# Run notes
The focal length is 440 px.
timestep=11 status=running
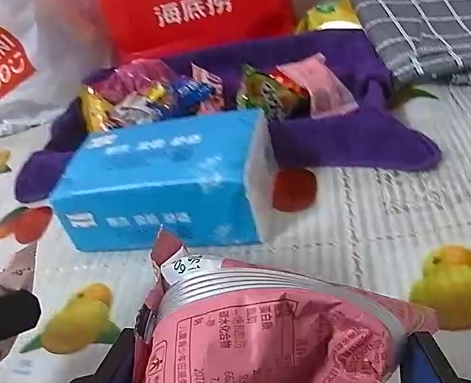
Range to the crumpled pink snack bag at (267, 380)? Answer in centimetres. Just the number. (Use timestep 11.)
8.7
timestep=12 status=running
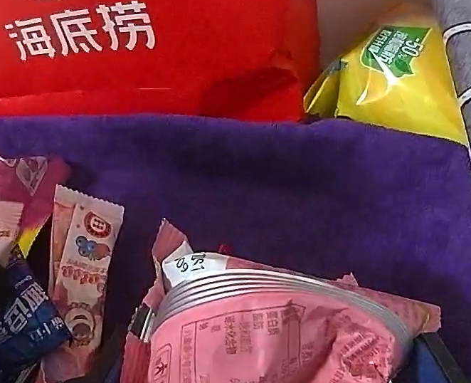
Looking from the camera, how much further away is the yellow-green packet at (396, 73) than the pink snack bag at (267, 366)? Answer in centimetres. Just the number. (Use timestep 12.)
11.9
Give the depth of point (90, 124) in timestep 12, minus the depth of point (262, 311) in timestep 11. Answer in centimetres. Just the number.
15.0
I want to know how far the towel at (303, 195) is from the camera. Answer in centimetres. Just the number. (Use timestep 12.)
21.0
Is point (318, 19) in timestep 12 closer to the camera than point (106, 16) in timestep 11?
Yes.
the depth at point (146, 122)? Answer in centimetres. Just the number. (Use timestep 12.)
22.9
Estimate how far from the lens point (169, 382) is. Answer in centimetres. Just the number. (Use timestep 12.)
8.8
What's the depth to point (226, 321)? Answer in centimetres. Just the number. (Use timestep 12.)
9.0
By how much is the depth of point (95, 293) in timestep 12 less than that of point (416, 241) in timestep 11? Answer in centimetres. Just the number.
7.9
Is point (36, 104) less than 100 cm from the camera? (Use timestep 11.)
Yes.
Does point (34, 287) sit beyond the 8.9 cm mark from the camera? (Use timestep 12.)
Yes.
